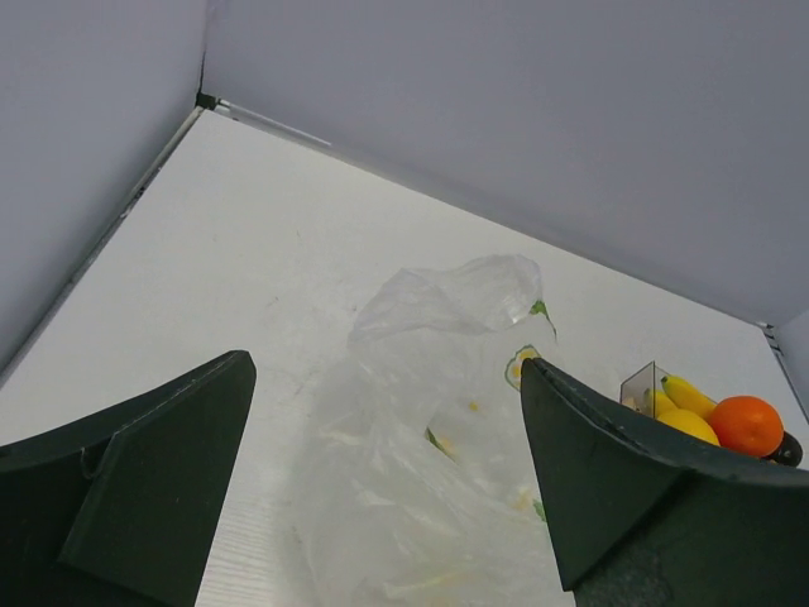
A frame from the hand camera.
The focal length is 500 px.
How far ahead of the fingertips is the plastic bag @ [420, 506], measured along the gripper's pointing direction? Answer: 4.4 centimeters
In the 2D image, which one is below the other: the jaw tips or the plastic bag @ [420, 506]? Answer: the plastic bag @ [420, 506]
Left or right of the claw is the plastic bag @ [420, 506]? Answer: right
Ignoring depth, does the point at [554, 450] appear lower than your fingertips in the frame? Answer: yes
